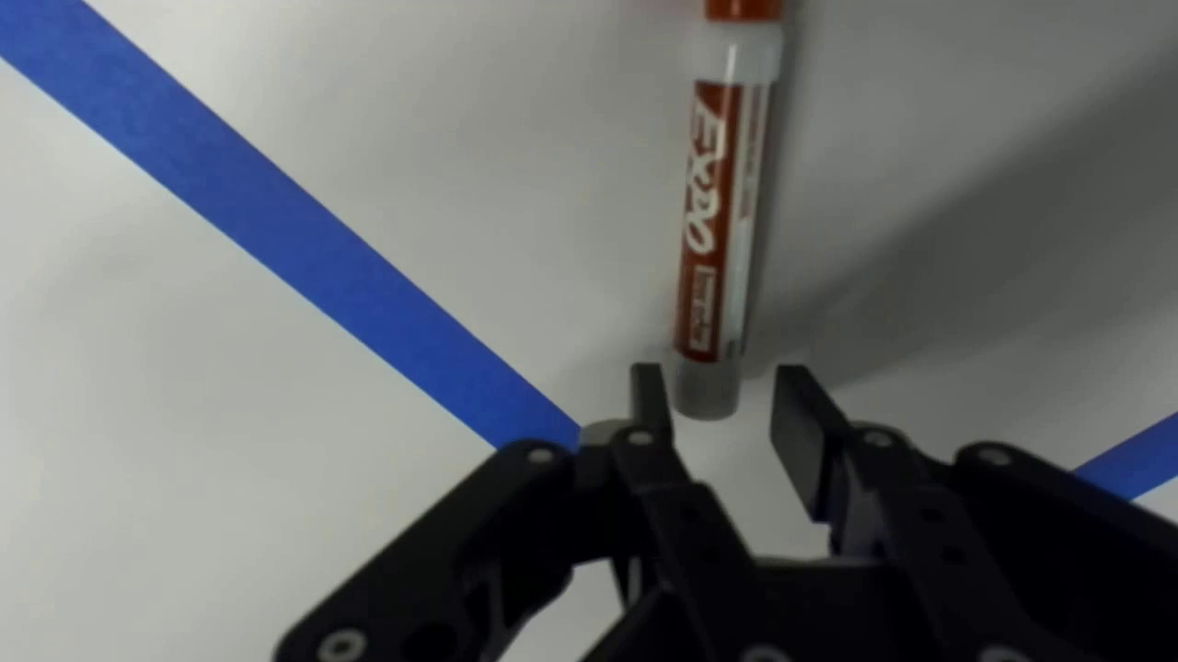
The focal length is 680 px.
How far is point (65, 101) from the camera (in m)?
0.149
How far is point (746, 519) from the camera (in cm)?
21.4
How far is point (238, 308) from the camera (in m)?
0.175
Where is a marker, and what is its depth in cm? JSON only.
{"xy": [721, 211], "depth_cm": 15.0}
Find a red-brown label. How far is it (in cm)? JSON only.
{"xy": [700, 303], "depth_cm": 16.2}
